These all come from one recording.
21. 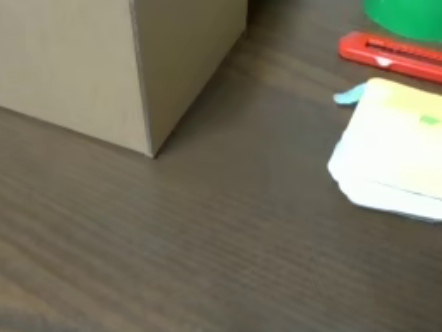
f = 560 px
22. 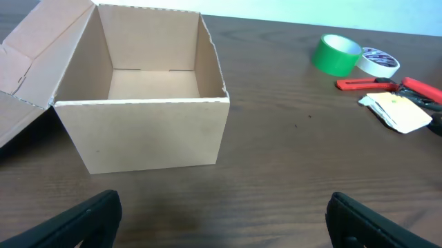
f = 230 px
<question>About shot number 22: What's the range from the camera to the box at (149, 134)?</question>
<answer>The camera is 20.4 cm from the box at (149, 134).</answer>
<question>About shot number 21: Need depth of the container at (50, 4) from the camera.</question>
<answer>24.6 cm from the camera.</answer>
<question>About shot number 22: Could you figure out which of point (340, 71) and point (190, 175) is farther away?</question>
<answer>Point (340, 71) lies farther out.</answer>
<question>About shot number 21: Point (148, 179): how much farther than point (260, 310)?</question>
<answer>Estimated 5.1 cm.</answer>
